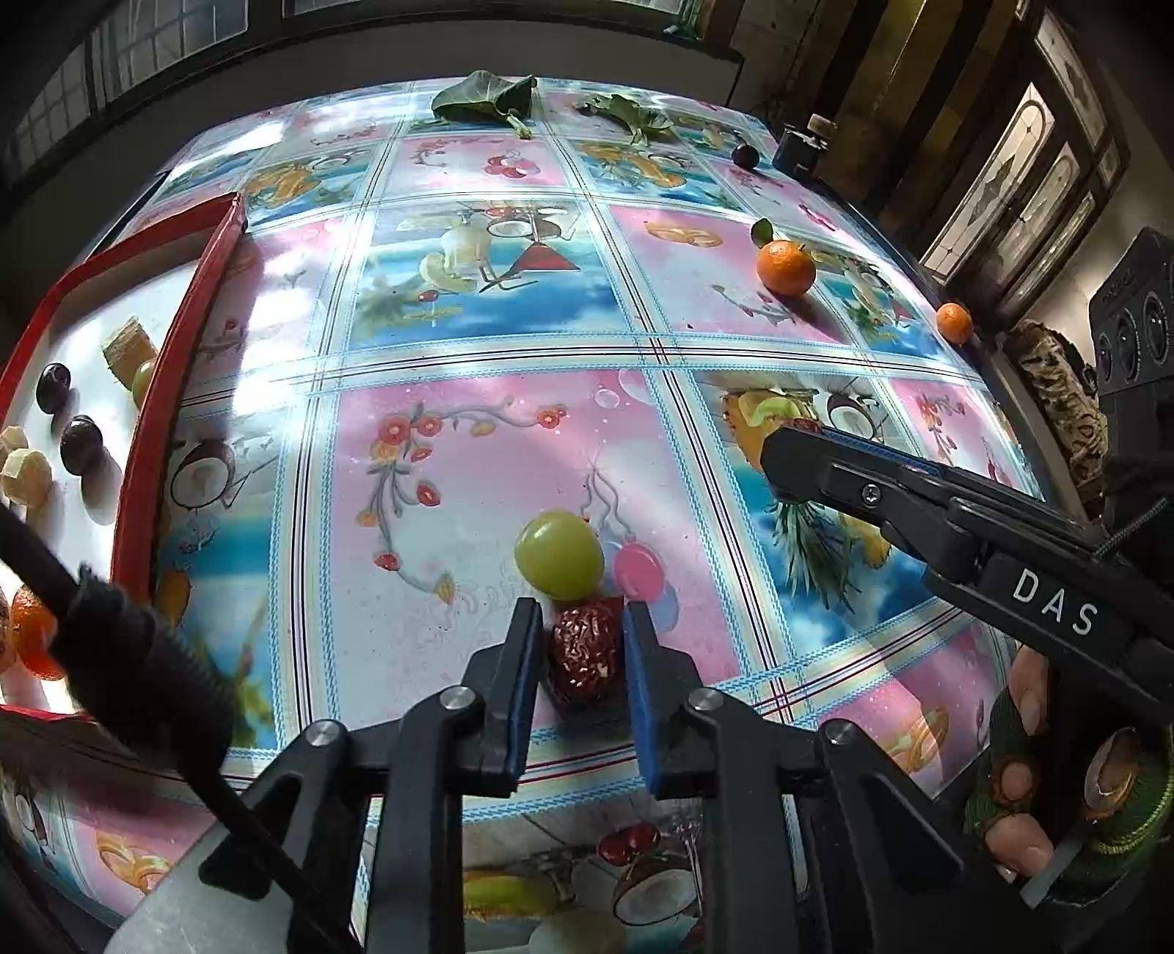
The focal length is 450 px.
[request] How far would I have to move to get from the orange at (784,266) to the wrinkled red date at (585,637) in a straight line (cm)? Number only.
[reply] 23.2
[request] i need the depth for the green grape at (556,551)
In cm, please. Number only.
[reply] 11.8
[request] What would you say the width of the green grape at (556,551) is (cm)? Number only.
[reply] 2.5
